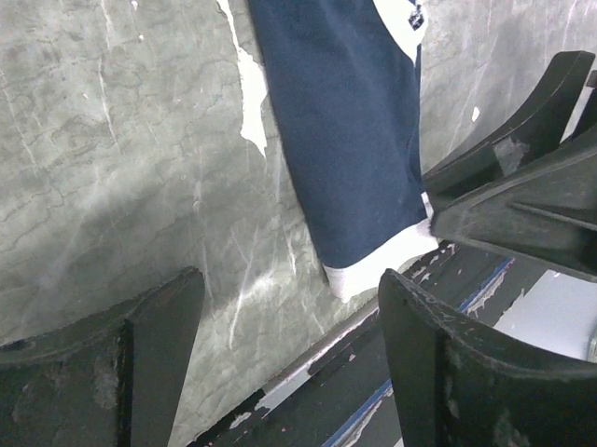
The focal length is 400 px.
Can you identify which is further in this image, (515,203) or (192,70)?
(515,203)

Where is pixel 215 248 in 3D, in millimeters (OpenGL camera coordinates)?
(-32, -10, -156)

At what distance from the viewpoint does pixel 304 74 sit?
6.11 inches

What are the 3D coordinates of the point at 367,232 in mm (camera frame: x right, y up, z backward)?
(33, -4, -190)

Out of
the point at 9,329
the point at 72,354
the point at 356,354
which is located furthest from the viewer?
the point at 356,354

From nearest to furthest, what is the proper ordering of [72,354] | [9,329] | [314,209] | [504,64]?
[72,354], [9,329], [314,209], [504,64]

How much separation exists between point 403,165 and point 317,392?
0.128 meters

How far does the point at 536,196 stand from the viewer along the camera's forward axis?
0.177 m

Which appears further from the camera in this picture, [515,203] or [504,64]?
[504,64]

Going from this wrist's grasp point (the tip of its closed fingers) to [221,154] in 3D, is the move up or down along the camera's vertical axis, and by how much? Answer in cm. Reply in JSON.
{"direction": "up", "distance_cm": 4.4}

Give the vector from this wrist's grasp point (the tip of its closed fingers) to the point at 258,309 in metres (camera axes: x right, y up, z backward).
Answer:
(-0.013, -0.020, -0.028)

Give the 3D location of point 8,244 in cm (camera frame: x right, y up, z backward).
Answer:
(-8.1, -0.6, -11.2)

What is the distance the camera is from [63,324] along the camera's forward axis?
126 millimetres

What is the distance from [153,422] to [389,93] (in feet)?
0.539

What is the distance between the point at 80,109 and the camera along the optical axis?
0.383 ft

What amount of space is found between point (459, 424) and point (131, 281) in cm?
11.0

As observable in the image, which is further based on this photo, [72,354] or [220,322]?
[220,322]

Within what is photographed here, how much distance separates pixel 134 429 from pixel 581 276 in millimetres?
194

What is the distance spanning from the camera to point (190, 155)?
0.142 metres

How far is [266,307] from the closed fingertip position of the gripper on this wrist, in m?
0.037

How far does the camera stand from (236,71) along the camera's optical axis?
147mm

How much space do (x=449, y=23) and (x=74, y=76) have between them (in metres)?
0.200

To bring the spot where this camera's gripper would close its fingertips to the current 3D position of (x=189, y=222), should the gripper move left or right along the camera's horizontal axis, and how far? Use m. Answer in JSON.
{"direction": "left", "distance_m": 0.035}

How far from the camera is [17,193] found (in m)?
0.111

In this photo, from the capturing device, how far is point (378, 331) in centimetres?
24.2

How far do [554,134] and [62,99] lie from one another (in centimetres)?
23.4

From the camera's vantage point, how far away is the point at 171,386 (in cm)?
11.7
